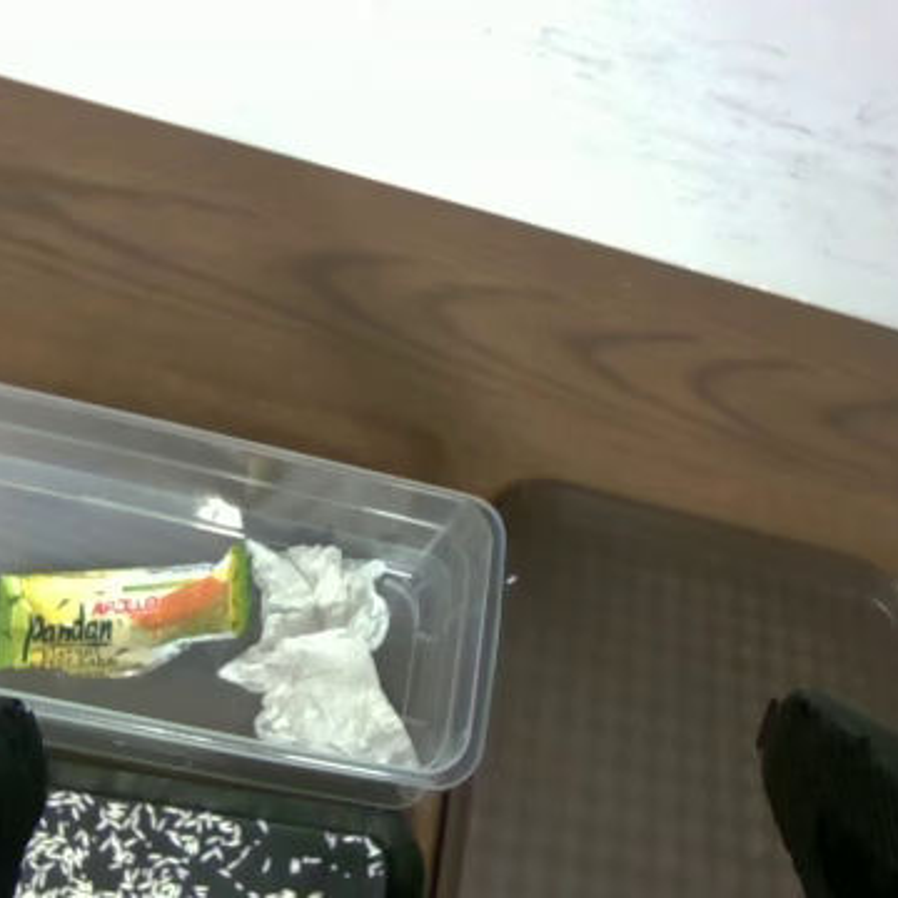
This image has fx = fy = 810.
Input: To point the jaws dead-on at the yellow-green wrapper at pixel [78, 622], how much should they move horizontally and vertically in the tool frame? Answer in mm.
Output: To center the yellow-green wrapper at pixel [78, 622] on the tool axis, the gripper moves 161 millimeters left and 187 millimeters down.
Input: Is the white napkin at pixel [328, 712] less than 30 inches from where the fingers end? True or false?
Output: True.
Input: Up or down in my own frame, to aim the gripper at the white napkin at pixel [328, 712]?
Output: In the end effector's frame, pointing straight at the white napkin at pixel [328, 712] requires the gripper to move down.
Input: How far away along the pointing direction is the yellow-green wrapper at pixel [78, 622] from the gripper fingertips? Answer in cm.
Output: That'd be 25.8 centimeters.
